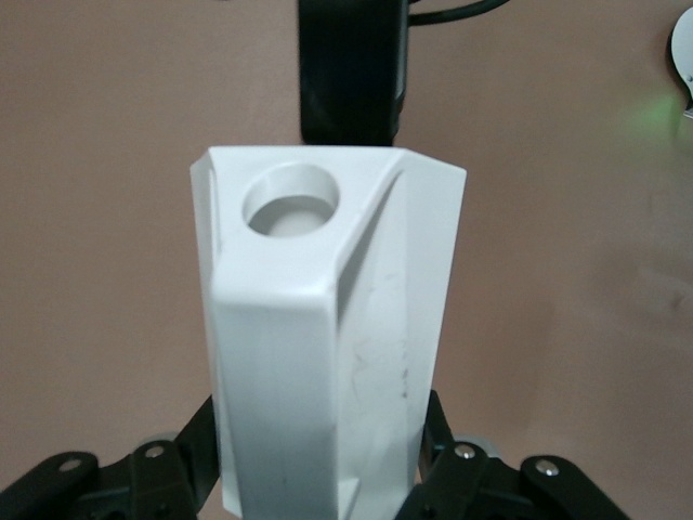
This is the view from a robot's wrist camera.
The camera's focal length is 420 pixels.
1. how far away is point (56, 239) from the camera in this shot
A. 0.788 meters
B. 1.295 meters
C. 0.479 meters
C
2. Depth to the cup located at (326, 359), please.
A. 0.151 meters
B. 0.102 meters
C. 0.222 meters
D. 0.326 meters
B
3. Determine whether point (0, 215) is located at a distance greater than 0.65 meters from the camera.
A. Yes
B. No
B
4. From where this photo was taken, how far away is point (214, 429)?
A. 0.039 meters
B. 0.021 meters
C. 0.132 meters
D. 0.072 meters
C
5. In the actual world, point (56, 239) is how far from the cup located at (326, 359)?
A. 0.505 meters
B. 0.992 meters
A
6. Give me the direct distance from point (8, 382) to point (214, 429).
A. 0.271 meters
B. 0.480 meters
B
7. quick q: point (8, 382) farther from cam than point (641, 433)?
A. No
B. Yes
A
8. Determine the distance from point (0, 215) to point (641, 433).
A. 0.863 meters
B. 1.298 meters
A
